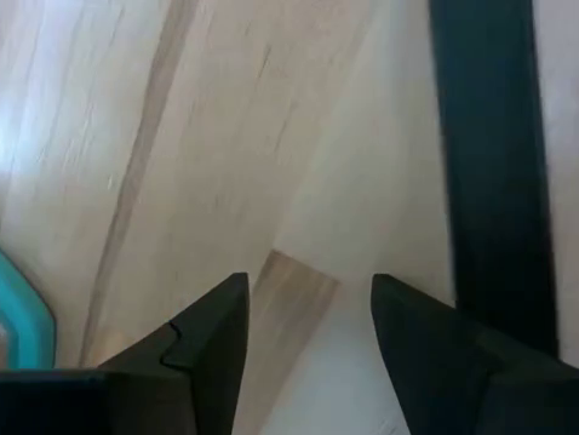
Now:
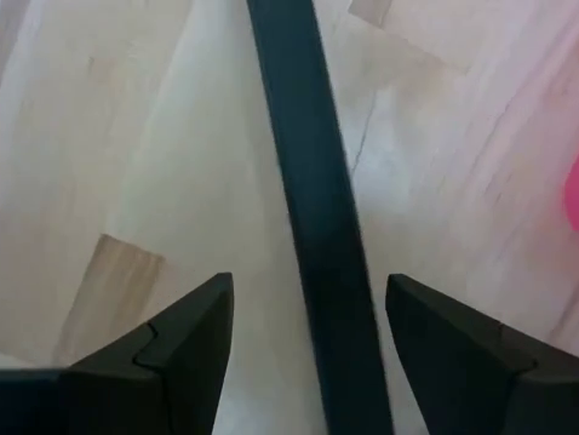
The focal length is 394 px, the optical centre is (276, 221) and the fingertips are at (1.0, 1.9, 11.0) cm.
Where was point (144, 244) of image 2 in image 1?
[317, 263]
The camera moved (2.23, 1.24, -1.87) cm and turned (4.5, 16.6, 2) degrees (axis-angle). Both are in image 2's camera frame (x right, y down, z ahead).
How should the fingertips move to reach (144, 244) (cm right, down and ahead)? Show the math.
Same point in image 1: (317, 263)
Lens distortion: small
Corrected for the turn = (317, 263) rotated by (-4.5, -16.6, -2) degrees = (204, 296)
Shift in x = 204 − 144 = 60 px
Pixels from centre = 204 − 276 = -72 px
Depth = (focal length × move right − pixels from centre × move ahead) / shift = (394 × 2.23 − (-72) × (-1.87)) / 60 = (878.62 − 134.64) / 60 = 743.98 / 60 = 12.4 cm
Right of the camera = (x − centre x) × depth / focal length = (144 − 276) × 12.4 / 394 = -4.2 cm
Down from the camera = (y − centre y) × depth / focal length = (244 − 221) × 12.4 / 394 = 0.7 cm
Offset = (right, down, depth) − fingertips = (-4.2, 0.7, 12.4) − (1.0, 1.9, 11.0) = (-5.2, -1.2, 1.4) cm
Would the fingertips close on that exact spot? no
